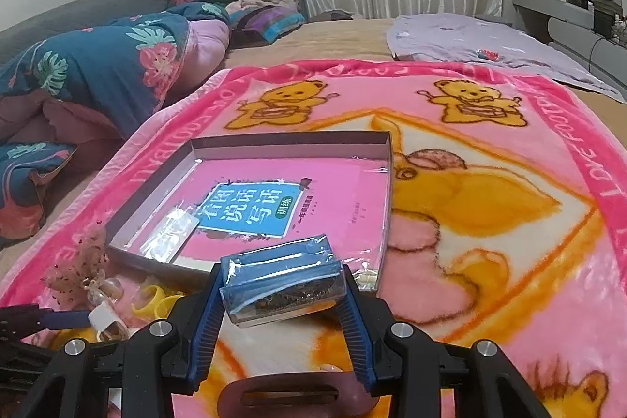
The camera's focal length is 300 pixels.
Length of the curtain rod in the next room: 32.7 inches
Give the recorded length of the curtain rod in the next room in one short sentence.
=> The curtain rod in the next room is 32.7 inches long.
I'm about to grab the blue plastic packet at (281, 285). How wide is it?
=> 2.7 cm
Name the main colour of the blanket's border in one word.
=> Pink
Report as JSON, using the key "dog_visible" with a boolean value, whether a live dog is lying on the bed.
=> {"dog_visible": false}
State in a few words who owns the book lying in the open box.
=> Can't tell from the photo.
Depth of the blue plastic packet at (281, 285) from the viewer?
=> 9.6 cm
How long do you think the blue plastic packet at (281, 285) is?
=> 4.3 cm
